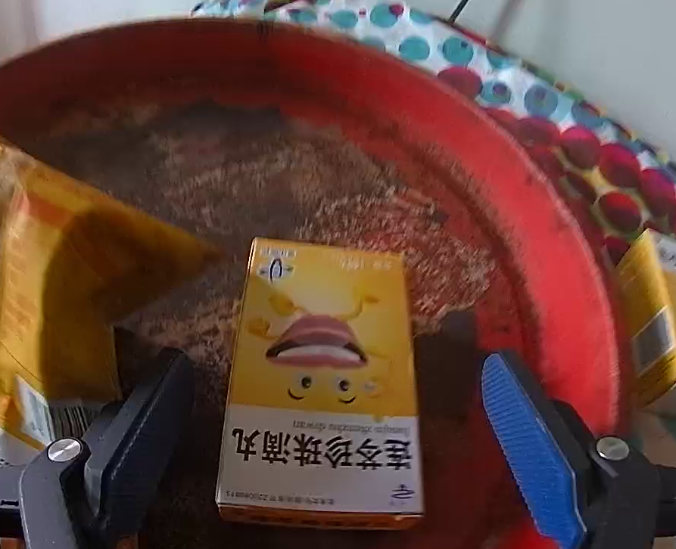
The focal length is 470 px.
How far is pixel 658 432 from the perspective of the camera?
15.5 centimetres

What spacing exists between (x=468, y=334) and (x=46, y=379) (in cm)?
14.4

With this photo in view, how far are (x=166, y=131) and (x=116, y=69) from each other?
6.1 cm

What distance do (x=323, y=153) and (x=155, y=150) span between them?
8.5 centimetres

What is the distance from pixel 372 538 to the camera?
12.4 centimetres

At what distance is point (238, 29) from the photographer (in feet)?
0.781

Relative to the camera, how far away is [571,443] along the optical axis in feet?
0.249

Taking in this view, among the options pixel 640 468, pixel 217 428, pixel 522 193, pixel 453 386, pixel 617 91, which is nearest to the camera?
pixel 640 468

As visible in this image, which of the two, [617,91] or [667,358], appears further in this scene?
[617,91]

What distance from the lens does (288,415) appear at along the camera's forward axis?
114 millimetres

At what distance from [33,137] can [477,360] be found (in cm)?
24.2

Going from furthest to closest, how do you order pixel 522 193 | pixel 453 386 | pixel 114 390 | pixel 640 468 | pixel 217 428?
pixel 522 193 → pixel 453 386 → pixel 217 428 → pixel 114 390 → pixel 640 468

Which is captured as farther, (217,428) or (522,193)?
(522,193)

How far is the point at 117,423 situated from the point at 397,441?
0.068 m

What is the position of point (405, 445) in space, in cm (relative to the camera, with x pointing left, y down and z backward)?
(-1.7, 4.4, -11.4)

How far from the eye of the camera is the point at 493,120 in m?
0.205

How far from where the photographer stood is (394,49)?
321mm

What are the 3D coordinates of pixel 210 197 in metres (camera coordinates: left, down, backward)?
(0.056, -0.033, -0.198)

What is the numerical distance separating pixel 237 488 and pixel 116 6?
2.475 ft

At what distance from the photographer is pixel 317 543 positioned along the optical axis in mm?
120

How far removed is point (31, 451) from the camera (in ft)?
0.304

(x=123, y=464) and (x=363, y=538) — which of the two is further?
(x=363, y=538)

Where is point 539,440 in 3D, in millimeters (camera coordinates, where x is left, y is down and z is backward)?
(-39, 33, -81)
